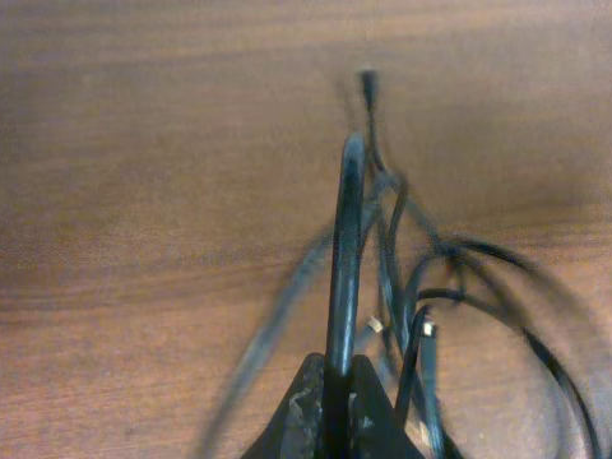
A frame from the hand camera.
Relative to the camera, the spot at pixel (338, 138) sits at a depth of 405 mm.
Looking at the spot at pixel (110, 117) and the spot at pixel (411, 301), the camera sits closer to the spot at pixel (411, 301).
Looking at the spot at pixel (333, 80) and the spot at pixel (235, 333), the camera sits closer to the spot at pixel (235, 333).
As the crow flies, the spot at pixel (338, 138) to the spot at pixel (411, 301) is 173 mm.
